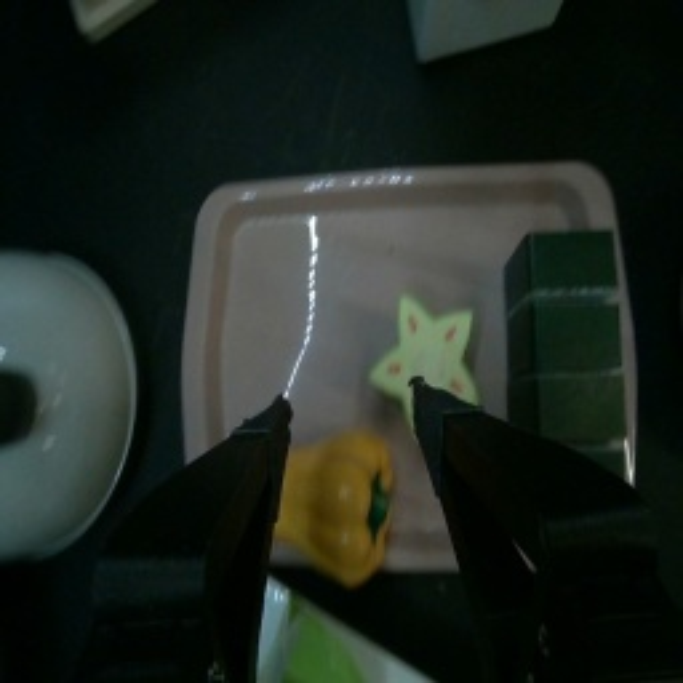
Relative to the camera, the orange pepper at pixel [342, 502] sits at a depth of eighteen centimetres.
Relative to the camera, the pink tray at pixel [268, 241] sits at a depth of twenty-three centimetres.
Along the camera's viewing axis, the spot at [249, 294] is twenty-three centimetres out.
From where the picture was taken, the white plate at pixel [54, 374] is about nineteen centimetres away.
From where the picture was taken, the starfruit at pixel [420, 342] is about nineteen centimetres away.
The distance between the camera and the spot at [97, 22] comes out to twenty-six centimetres.
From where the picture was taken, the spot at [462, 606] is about twenty-one centimetres away.
